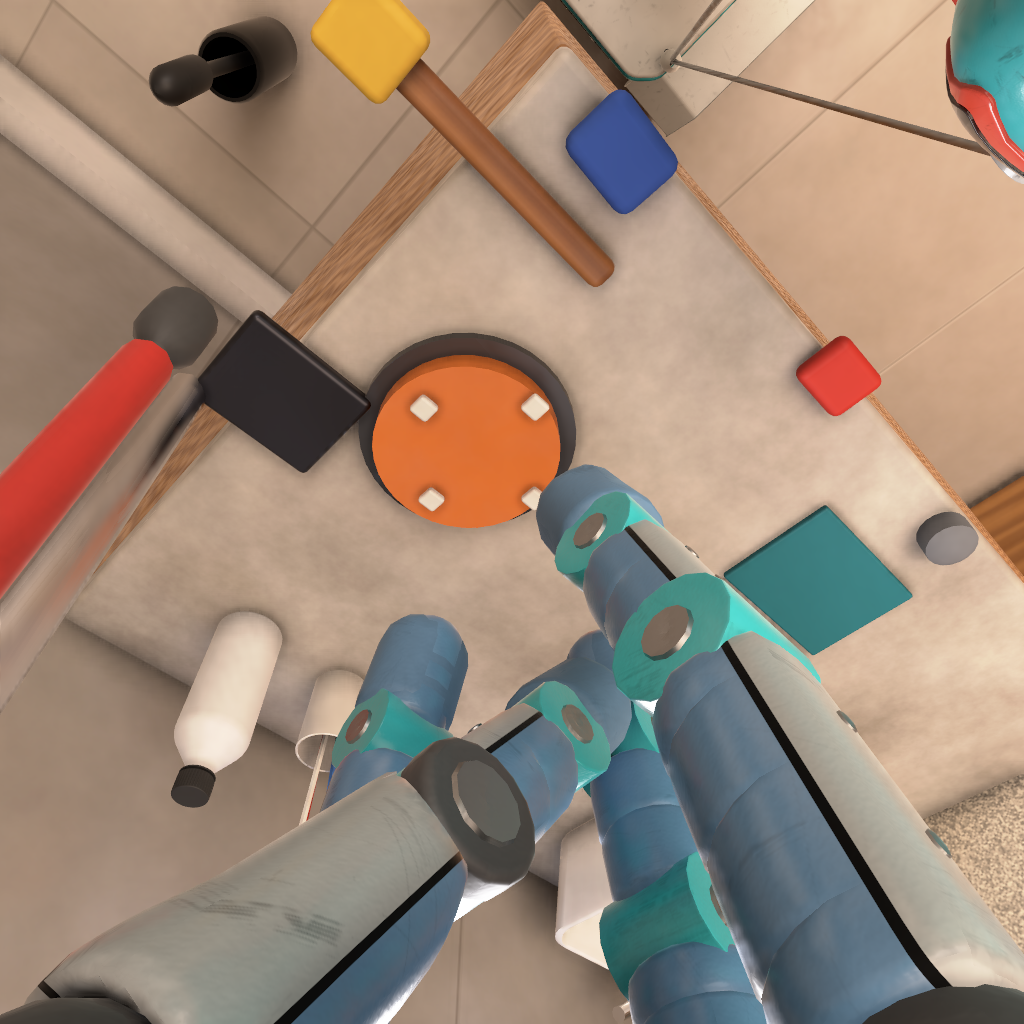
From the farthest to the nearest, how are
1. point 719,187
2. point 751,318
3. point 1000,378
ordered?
point 1000,378
point 719,187
point 751,318

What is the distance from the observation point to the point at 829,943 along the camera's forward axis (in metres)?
0.047

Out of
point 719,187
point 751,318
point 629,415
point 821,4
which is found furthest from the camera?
point 719,187

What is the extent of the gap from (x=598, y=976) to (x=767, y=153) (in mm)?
1333

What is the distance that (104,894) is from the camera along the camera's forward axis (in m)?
0.704

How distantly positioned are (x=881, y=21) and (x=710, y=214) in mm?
964

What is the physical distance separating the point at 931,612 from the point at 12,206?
1338 mm

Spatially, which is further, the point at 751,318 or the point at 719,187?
the point at 719,187

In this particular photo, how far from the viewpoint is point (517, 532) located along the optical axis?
2.525 ft

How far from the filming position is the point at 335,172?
55.24 inches

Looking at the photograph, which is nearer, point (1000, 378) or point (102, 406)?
point (102, 406)

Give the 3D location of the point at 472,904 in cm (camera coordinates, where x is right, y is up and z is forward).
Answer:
(-0.4, -3.7, 7.4)

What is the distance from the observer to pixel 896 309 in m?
1.551

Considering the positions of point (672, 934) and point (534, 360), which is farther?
point (534, 360)

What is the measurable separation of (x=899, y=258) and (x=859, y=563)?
0.964 metres

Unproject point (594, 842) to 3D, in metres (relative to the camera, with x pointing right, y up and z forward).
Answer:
(0.104, -0.417, 1.007)

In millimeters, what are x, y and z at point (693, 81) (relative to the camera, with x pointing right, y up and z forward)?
(274, 651, 1205)

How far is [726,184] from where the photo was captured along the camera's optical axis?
1416 millimetres

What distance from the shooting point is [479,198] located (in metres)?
0.589

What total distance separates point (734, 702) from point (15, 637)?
1.484 ft

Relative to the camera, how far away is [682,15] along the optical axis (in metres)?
1.064

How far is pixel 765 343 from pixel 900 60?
98.0 cm

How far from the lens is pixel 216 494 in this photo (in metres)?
0.743
